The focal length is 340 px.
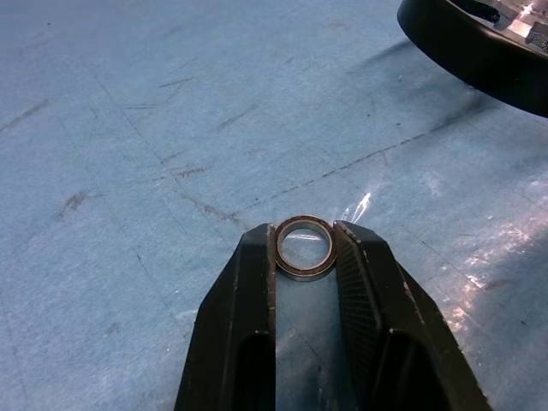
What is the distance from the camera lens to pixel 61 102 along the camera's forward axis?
151mm

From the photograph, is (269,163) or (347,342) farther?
(269,163)

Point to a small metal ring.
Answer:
[305,247]

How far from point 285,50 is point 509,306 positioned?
0.456 ft

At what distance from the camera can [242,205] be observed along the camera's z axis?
113 mm

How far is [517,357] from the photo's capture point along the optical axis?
0.269 feet

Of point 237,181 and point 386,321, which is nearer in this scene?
point 386,321

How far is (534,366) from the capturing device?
0.081 meters

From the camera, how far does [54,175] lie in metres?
0.126

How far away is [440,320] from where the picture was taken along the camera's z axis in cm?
6.5

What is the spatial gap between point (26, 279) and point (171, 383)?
58 mm

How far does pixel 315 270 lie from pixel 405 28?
0.093 metres

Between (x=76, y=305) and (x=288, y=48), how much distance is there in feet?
0.462

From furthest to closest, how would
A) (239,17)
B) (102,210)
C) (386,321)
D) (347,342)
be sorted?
(239,17)
(102,210)
(347,342)
(386,321)

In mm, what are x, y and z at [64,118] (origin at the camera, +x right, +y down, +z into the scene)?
(-90, -39, 144)

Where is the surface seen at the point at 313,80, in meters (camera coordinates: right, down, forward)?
(0.017, -0.056, 0.148)

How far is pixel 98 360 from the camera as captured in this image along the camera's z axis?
0.088 meters

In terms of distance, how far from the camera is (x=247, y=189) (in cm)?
11.7
